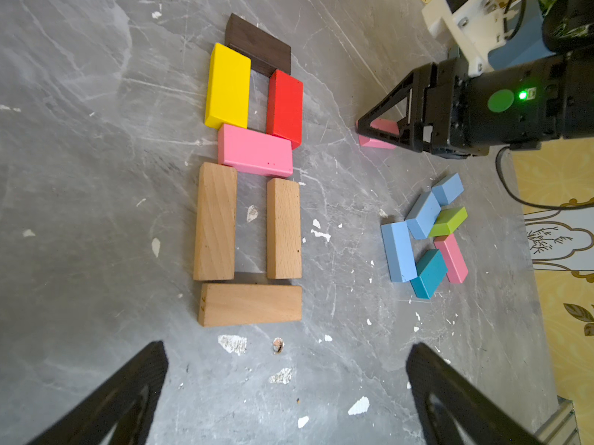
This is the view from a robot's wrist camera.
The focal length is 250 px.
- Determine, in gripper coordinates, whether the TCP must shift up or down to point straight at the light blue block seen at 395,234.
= down
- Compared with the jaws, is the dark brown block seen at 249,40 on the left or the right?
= left
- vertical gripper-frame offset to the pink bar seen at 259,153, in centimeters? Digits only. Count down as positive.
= -4.0
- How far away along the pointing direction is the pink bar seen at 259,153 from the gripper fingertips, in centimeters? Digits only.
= 13.1
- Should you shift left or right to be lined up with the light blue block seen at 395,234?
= right
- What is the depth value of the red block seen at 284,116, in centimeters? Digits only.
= 21.5
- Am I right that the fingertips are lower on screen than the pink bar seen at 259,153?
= yes
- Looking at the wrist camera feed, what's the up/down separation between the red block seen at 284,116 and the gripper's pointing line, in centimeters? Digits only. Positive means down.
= -6.2
